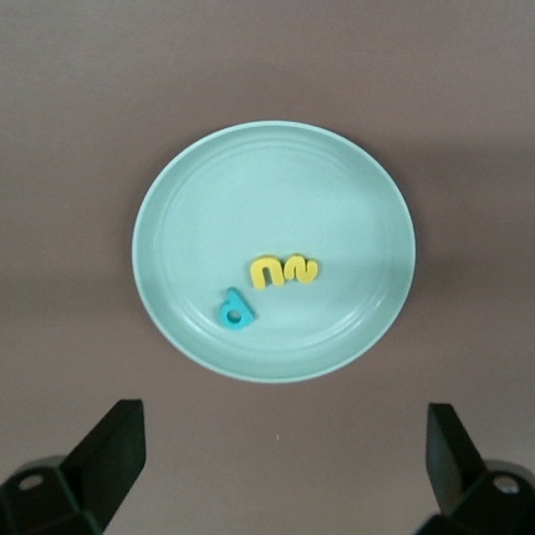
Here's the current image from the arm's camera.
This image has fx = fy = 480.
The remaining forward travel before the fingers are even with the green plate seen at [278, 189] is 0.19 meters.
To reach the green plate, the hand has to go left.
